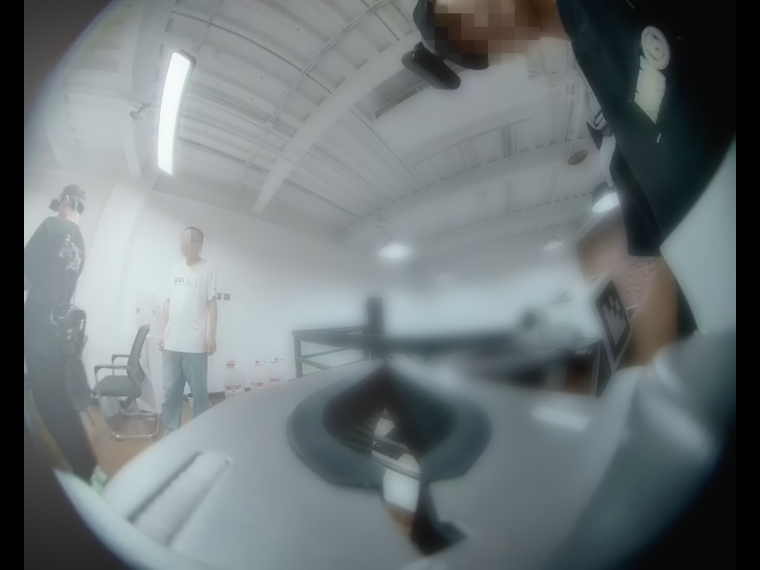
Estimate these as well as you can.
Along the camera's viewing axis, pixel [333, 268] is 311 centimetres out.
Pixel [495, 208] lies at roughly 280 centimetres from the camera.
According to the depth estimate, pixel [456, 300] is 509 centimetres from the camera.
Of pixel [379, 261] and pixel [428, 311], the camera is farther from pixel [428, 311].
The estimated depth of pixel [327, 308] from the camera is 288 centimetres.
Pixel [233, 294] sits 176 centimetres from the camera.
